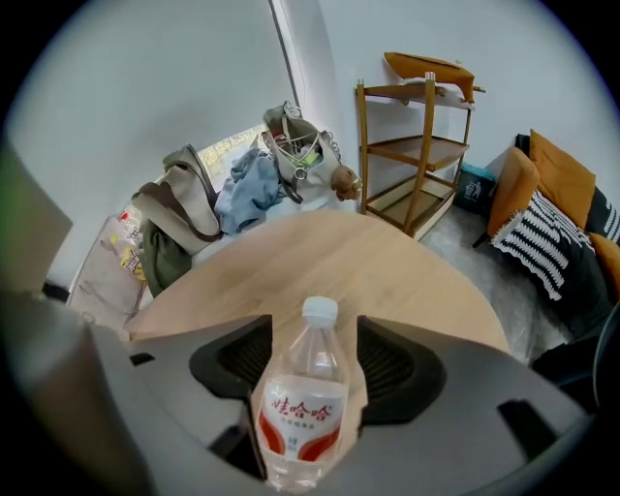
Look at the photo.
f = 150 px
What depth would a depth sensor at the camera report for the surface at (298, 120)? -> Estimated at 14.2 inches.
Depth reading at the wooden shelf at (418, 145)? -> The camera is 20.2 inches from the wooden shelf at (418, 145).
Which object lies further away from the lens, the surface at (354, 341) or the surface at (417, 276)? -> I'd go with the surface at (417, 276).
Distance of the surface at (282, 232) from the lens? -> The camera is 10.1 inches from the surface at (282, 232).
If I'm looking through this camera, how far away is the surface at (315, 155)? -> Estimated at 17.8 inches.
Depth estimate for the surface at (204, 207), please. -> Roughly 15.0 inches.
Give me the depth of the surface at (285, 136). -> About 17.3 inches.
